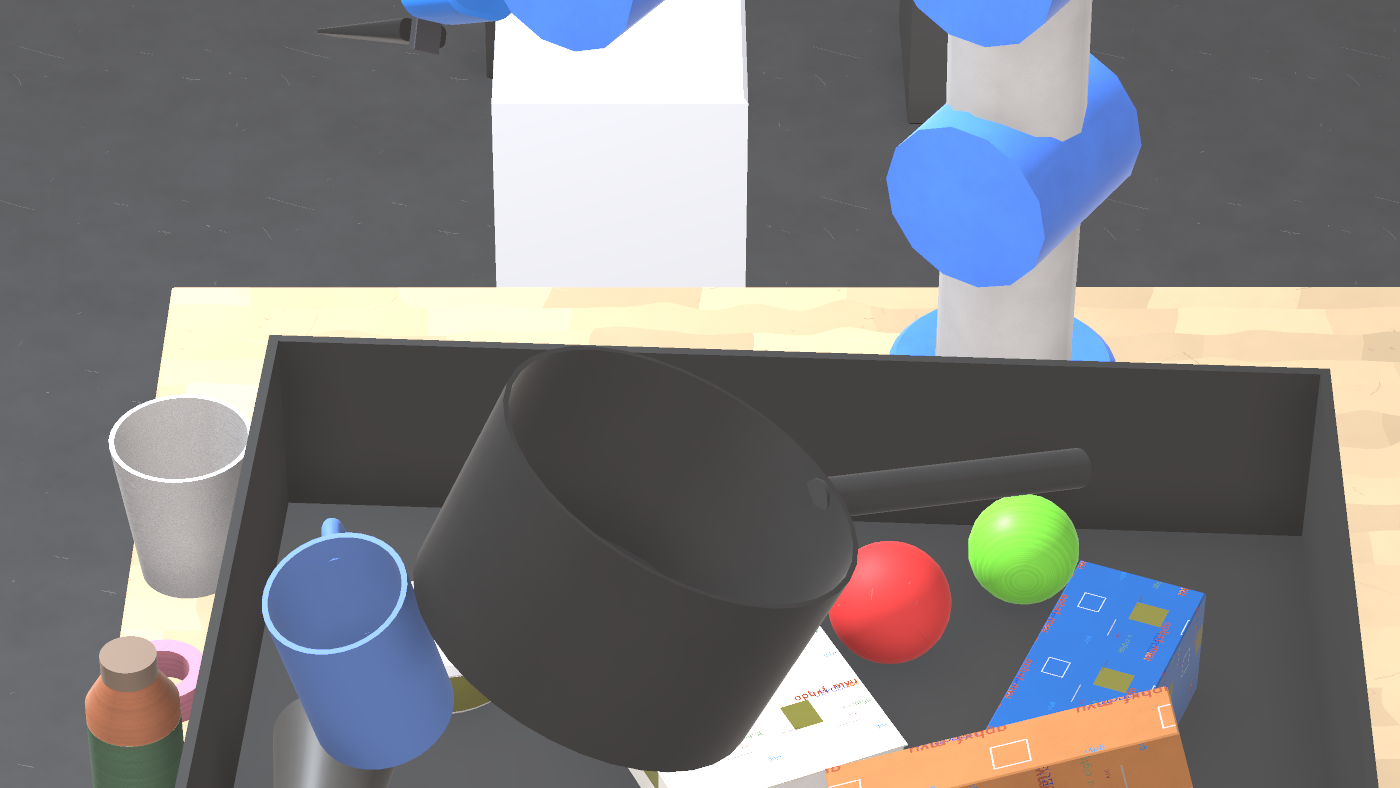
<question>What's the depth of the pot seen at [678, 514] in this frame?</question>
<answer>~2.32 metres</answer>
<question>How far is the mug seen at [370, 678] from where the picture was taken?</question>
<answer>~2.21 metres</answer>
<question>Say whether the cup seen at [180, 487] is located less than 3 metres from the camera that shot this. (Y/N)</question>
<answer>Y</answer>
<question>Could you estimate how far the spot at [1001, 509] is from the camera?</question>
<answer>~2.45 metres</answer>
<question>Which is the closer of the two, the spot at [1129, 133] or the spot at [493, 650]?</question>
<answer>The spot at [493, 650]</answer>
<question>Checking: how far is the bottle seen at [133, 719] from my camera right now?</question>
<answer>~2.28 metres</answer>
<question>Find the distance between the spot at [921, 723] and the camera.</question>
<answer>~2.40 metres</answer>
